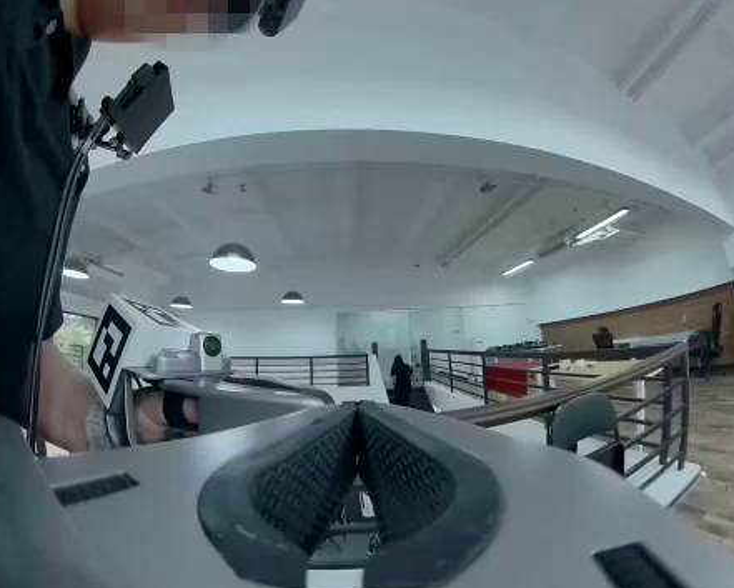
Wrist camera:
- From where this photo was taken, how far away is the point at (x=561, y=162) (centimeters)?
- about 109.0 centimetres
- Compute the depth of the point at (x=503, y=114) in camera coordinates. (in centimeters)
- about 104.9 centimetres
- Of the point at (x=511, y=165) and the point at (x=307, y=145), which lies nearer to the camera?
- the point at (x=307, y=145)
- Tell me the distance from the viewpoint to the point at (x=570, y=145). (in centimeters)
- about 106.7 centimetres
- Looking at this photo, is the point at (x=495, y=417) farther from the camera than the point at (x=438, y=160)? Return a boolean.
- false
